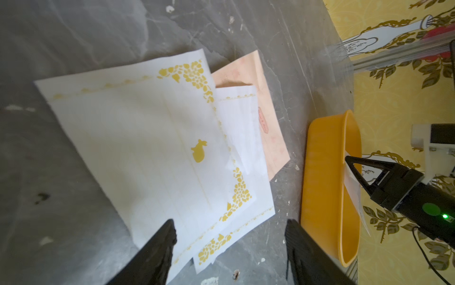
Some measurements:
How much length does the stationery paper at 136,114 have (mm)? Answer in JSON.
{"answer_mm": 146}
